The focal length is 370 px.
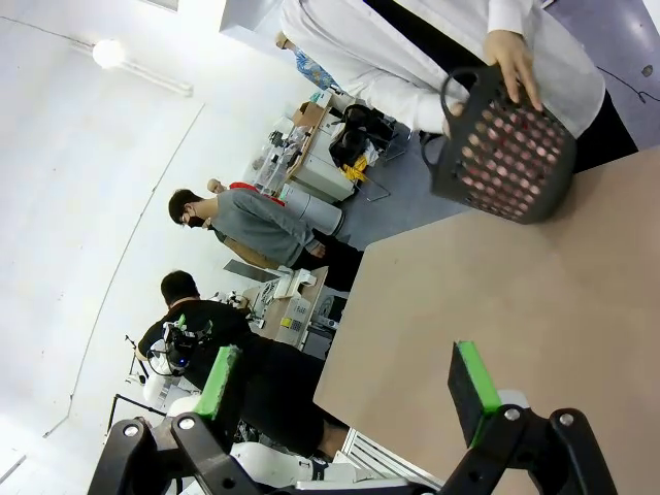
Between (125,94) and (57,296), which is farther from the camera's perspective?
(125,94)

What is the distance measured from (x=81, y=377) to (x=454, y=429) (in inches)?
187.07

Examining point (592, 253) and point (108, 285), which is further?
point (108, 285)

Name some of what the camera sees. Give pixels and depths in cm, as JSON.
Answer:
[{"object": "pink fill", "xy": [510, 155], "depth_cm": 54.2}]

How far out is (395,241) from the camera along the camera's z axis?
116.3cm

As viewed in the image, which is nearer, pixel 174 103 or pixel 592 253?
pixel 592 253

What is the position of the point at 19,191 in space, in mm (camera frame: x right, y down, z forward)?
(-3987, -791, 3472)

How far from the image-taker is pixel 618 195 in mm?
481

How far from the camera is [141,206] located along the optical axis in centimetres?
426.5

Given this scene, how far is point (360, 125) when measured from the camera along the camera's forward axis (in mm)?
3647

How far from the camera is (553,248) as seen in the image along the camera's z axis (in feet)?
1.92

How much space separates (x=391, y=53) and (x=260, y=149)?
4.67 metres

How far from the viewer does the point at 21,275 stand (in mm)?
3456

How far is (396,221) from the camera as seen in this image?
3289 mm

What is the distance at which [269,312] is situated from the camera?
2.64m

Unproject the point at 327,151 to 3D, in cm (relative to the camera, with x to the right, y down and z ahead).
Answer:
(-6.1, -124.9, 442.8)

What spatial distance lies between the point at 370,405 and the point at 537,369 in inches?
19.16

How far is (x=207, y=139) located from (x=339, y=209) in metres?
2.05
